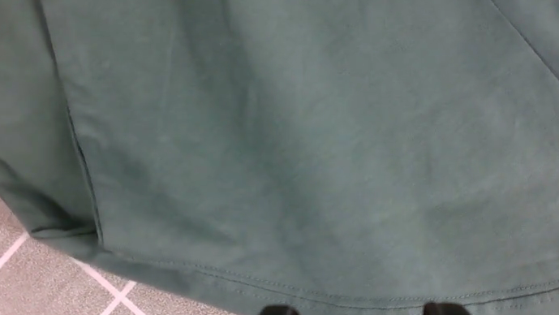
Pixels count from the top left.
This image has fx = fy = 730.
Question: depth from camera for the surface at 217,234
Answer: 31.7cm.

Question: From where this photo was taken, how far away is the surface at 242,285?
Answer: 31.5cm.

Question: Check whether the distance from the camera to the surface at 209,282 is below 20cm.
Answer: No.

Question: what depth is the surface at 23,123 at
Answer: 33.4cm.

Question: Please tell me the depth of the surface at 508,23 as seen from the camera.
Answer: 32.5cm.

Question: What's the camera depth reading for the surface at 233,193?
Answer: 32.0cm.

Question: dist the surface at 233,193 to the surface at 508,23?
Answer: 14.4cm.

